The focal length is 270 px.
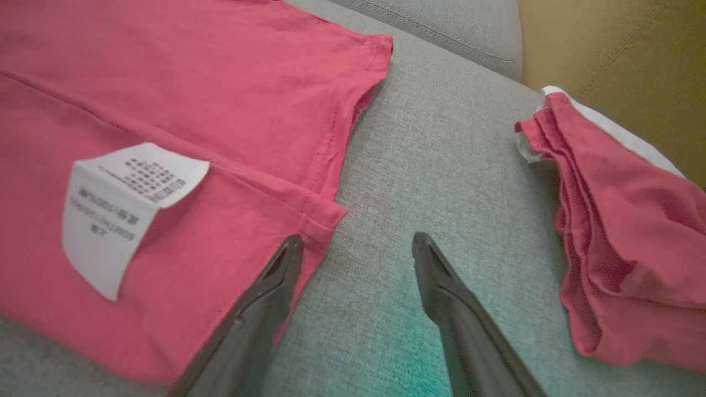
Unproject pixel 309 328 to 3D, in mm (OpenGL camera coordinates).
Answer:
(-16, -39, -98)

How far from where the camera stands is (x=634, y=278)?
0.107m

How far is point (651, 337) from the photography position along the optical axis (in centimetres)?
11.4

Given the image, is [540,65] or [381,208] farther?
[540,65]

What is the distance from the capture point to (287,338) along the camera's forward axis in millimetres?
95

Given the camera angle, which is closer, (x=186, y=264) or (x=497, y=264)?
(x=186, y=264)

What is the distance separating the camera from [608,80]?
0.347 m

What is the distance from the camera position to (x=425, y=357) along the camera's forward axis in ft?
0.339

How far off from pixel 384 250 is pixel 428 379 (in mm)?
52

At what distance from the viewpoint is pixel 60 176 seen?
9.9 centimetres

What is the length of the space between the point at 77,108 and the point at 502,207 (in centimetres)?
21.4

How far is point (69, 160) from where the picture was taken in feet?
0.339

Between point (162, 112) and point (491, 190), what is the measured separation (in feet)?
0.582

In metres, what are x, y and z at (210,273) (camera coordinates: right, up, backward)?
(-0.050, -0.019, -0.095)

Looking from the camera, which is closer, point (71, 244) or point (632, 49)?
point (71, 244)

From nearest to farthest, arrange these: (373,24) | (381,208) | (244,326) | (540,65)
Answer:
(244,326) → (381,208) → (373,24) → (540,65)

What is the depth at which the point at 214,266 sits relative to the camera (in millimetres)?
97

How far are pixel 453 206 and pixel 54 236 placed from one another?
0.546 ft

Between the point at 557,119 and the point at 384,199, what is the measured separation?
11.8 cm

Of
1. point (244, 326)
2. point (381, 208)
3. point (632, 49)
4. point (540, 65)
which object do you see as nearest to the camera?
point (244, 326)

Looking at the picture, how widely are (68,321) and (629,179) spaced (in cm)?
24.6

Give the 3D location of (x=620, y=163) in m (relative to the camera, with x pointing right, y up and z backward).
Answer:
(0.140, 0.030, -0.137)

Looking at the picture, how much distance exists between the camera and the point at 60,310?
0.264 ft
